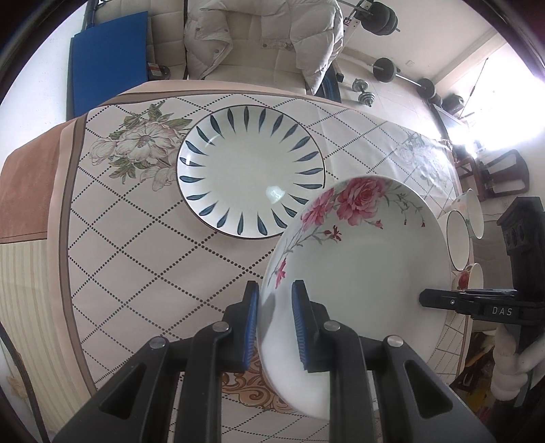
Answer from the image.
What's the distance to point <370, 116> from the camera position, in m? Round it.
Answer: Depth: 0.34 meters.
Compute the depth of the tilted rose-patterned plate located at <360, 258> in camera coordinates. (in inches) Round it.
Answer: 6 inches or so.
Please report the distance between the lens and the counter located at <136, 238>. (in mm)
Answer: It's about 215 millimeters away.
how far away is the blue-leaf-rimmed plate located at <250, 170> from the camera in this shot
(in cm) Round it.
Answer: Depth: 26 centimeters.
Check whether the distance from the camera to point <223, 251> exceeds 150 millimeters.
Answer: yep
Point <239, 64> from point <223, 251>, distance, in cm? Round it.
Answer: My estimate is 80 centimeters.
